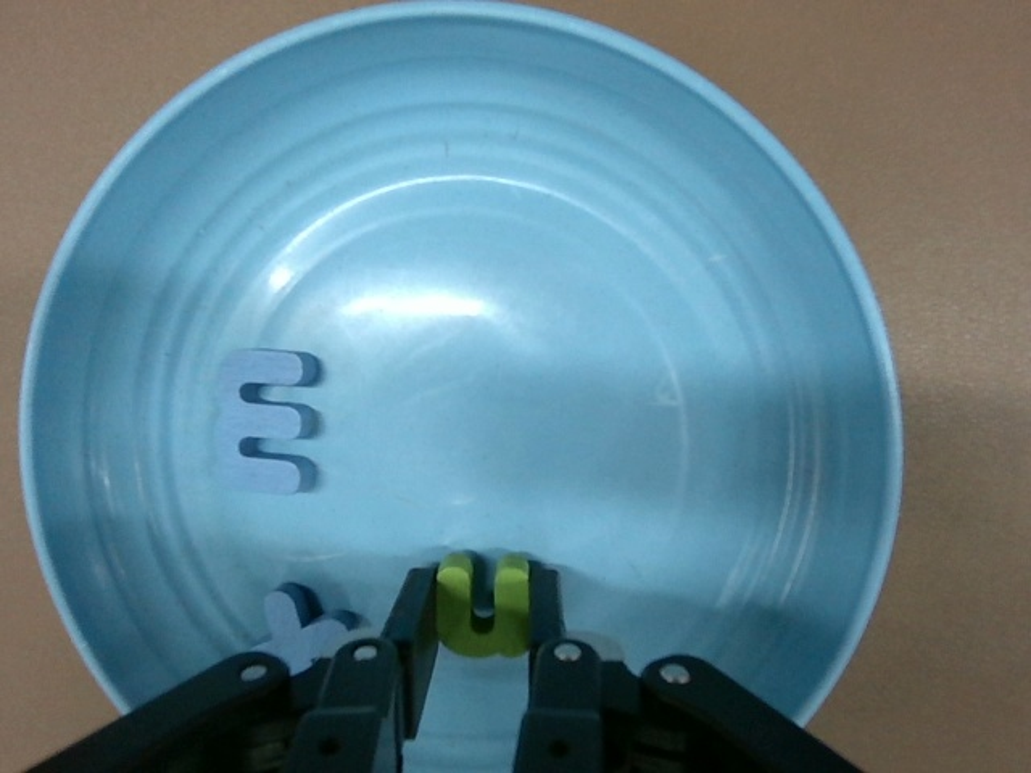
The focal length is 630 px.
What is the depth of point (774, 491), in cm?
15.1
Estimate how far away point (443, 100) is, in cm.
14.7
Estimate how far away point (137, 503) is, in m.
0.162
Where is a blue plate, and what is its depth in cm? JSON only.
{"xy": [582, 305], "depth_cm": 15.7}
